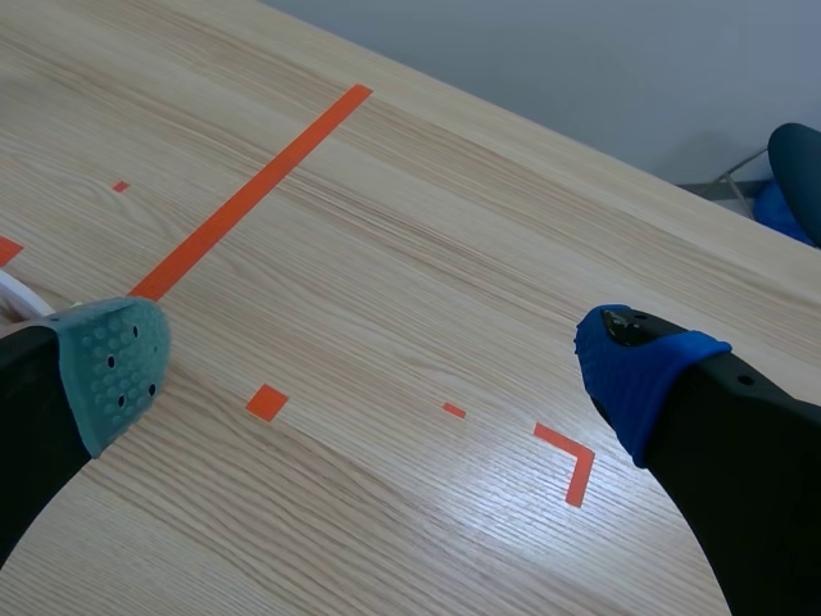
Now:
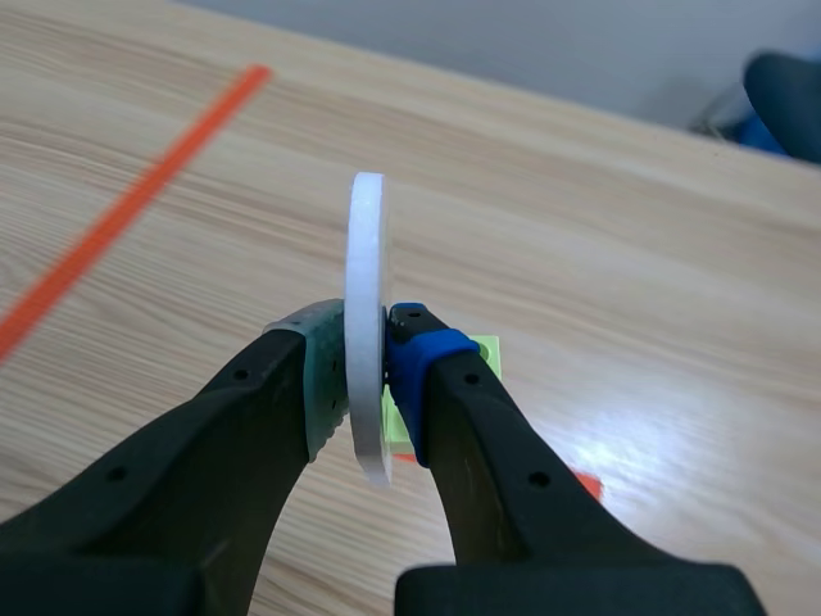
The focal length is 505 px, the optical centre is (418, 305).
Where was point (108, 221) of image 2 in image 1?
[240, 198]
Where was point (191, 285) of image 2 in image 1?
[303, 259]
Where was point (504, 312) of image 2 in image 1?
[538, 319]
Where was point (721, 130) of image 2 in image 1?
[740, 187]
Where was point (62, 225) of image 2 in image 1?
[205, 196]
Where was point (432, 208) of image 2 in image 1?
[491, 228]
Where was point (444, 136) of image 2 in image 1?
[506, 170]
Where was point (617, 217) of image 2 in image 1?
[636, 258]
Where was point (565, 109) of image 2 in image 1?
[606, 162]
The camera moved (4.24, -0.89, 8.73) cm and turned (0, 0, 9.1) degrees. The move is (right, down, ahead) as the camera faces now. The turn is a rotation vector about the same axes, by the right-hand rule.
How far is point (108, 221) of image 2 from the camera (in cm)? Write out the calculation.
Match in image 1: (240, 198)
Lens distortion: small
With the camera's turn undone = (240, 198) rotated by (0, 0, -9.1) degrees = (225, 227)
Disparity in x = 225 - 108 = 117 px
Pixels from centre = 225 - 418 = -193 px
Depth = (focal length * move right - pixels from centre * move ahead) / disparity = (505 * 4.24 - (-193) * 8.73) / 117 = (2141.2 - (-1684.89)) / 117 = 3826.09 / 117 = 32.7 cm
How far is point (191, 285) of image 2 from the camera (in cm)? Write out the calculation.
Match in image 1: (303, 259)
Lens distortion: small
With the camera's turn undone = (303, 259) rotated by (0, 0, -9.1) degrees = (297, 278)
Disparity in x = 297 - 191 = 106 px
Pixels from centre = 297 - 418 = -121 px
Depth = (focal length * move right - pixels from centre * move ahead) / disparity = (505 * 4.24 - (-121) * 8.73) / 106 = (2141.2 - (-1056.33)) / 106 = 3197.53 / 106 = 30.2 cm
